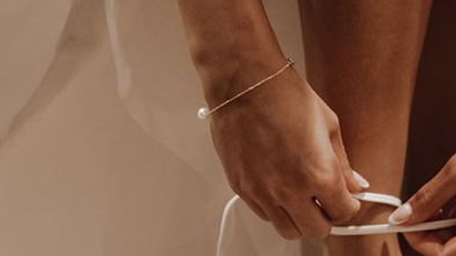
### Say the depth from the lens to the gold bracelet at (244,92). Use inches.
Around 34.5 in.

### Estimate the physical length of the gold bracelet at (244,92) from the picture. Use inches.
Around 2.4 in.

